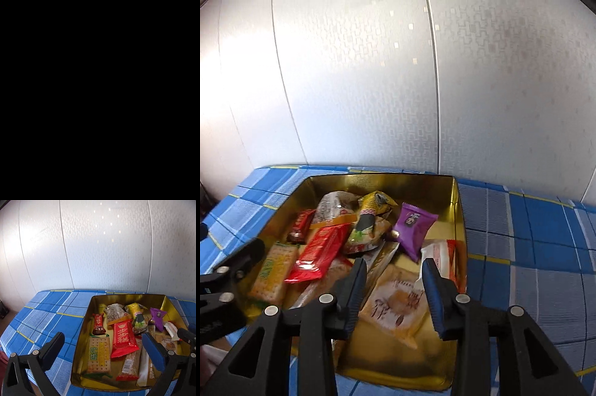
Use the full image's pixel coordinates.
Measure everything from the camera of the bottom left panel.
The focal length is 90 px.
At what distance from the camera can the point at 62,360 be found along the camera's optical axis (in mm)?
184

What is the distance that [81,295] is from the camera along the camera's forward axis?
42.7 cm

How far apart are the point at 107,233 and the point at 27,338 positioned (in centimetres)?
50.8

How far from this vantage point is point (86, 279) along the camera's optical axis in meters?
0.46

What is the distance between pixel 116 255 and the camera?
0.36m

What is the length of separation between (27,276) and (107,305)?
657 millimetres

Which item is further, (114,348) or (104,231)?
(104,231)

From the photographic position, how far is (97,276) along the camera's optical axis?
1.430ft

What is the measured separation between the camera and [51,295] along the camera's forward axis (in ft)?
1.56

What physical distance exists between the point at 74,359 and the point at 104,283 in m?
0.36

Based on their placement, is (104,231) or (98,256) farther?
(98,256)

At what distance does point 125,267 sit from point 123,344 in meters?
0.31

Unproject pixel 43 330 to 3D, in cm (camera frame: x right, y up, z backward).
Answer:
(-19.6, -11.0, -27.5)

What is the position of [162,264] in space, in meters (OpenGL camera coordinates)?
(0.276, 0.155, -0.312)

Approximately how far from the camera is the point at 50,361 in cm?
6.1

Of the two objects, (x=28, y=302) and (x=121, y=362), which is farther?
(x=28, y=302)

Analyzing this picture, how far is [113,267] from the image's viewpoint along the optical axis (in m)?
0.39
